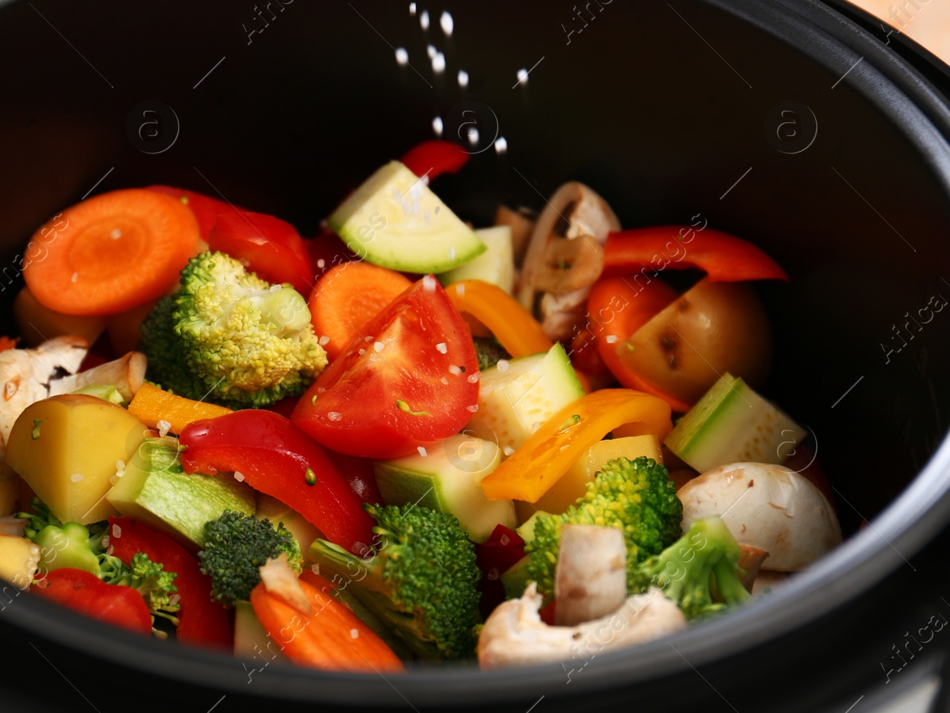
Q: Quick one: is the broccoli floret at (232,336) under 2 centimeters wide?
A: No.
Q: Distance of the red bell pepper slice at (281,470) relative to the broccoli floret at (232,336) (centimetres)?
A: 3.7 centimeters.
Q: For this image, determine the depth of the sliced mushroom at (575,642). Report lengths in centimetres.
A: 28.1 centimeters.
Q: camera to the red bell pepper slice at (281,470) distance pls
Report lengths in centimetres.
A: 33.8 centimeters.
Q: Determine the length of the sliced mushroom at (575,642). Report lengths in centimetres.
A: 3.6 centimeters.
